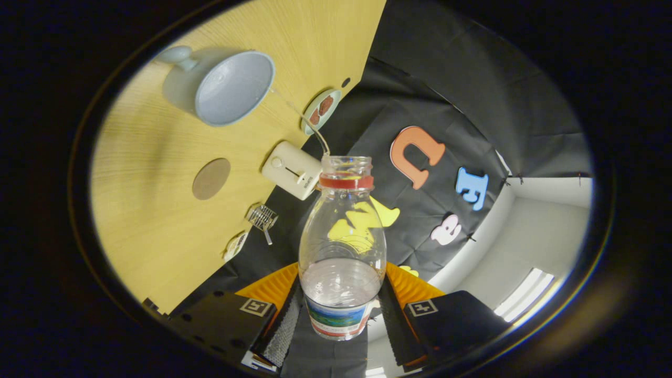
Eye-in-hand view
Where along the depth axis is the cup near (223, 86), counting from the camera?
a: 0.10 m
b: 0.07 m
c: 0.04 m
a: 0.10 m
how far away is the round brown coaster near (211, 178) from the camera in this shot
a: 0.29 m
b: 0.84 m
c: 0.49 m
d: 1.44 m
a: 0.29 m
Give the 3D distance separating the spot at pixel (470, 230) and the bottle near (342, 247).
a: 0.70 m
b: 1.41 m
b: 1.41 m
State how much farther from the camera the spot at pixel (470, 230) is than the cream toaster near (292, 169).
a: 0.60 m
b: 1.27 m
a: 0.60 m
